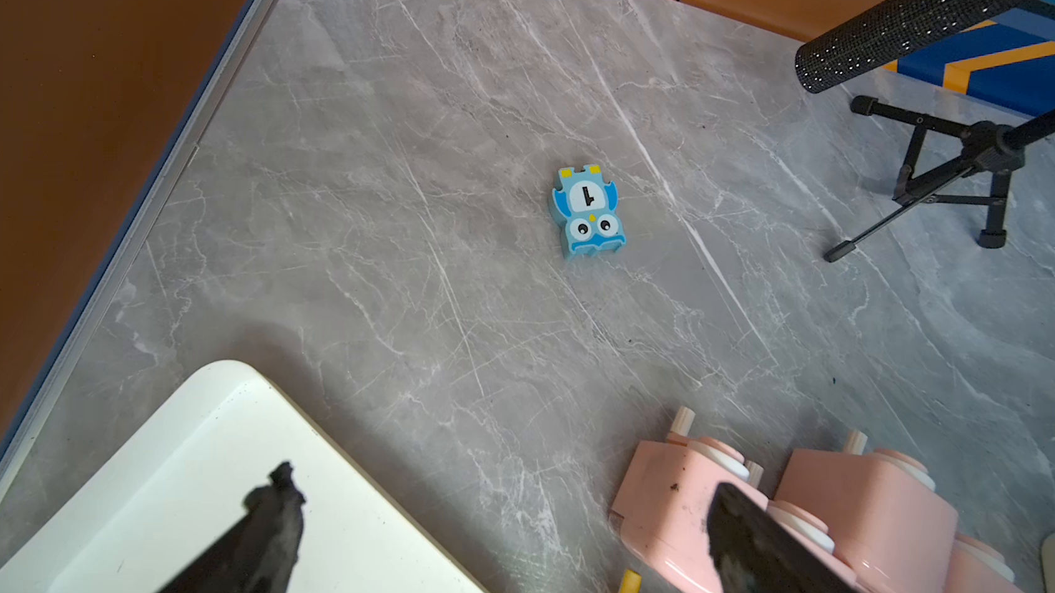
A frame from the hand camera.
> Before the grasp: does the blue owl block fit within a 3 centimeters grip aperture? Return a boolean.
false
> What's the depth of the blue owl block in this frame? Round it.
34 centimeters
